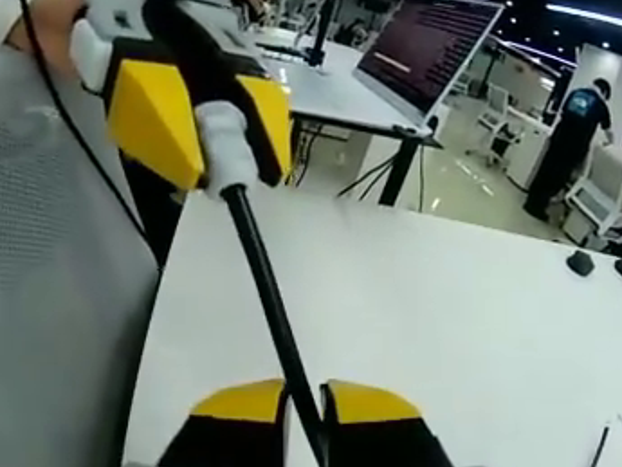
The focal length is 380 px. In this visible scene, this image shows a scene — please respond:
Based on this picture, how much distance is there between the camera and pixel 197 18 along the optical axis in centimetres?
14.8

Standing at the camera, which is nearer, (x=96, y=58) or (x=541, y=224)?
(x=96, y=58)

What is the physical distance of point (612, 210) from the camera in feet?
6.663

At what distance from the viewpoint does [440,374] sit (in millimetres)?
364

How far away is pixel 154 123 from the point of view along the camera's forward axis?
0.110 m

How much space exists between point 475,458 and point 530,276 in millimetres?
421

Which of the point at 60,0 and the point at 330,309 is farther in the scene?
the point at 330,309

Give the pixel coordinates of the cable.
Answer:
(269, 293)

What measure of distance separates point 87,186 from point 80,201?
1.6 centimetres

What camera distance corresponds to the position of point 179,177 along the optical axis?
111 millimetres

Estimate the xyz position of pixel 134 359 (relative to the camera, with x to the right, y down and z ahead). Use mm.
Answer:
(-158, 115, 301)

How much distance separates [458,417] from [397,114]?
469 mm

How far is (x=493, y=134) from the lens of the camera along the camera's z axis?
163.34 inches

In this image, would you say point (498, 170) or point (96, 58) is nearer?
point (96, 58)

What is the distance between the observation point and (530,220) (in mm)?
3159

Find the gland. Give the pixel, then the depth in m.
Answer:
[224,143], 0.115 m

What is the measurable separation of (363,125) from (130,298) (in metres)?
0.386

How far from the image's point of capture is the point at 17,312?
0.182 metres

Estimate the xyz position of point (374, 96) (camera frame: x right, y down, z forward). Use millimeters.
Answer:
(118, -255, 668)
